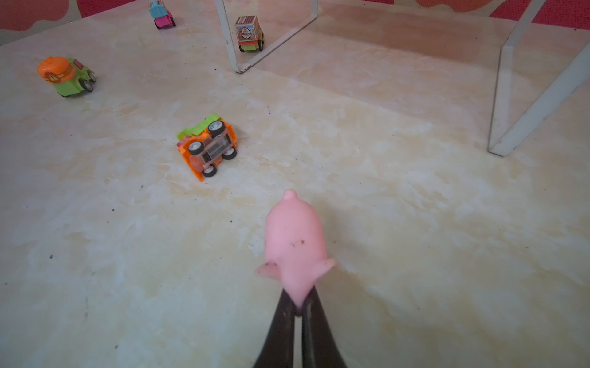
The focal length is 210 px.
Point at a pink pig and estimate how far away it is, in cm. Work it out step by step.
Pixel: (296, 254)
Edge pixels: (270, 277), (319, 217)
Apparent size = sqrt((319 - 270)**2 + (277 - 217)**2) = 77 px
Physical size ~ 3.3 cm
Depth = focal length * physical size / apparent size = 210 * 3.3 / 77 = 9.0 cm
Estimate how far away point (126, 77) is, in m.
0.275
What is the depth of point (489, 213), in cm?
14.2
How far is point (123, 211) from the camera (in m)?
0.157
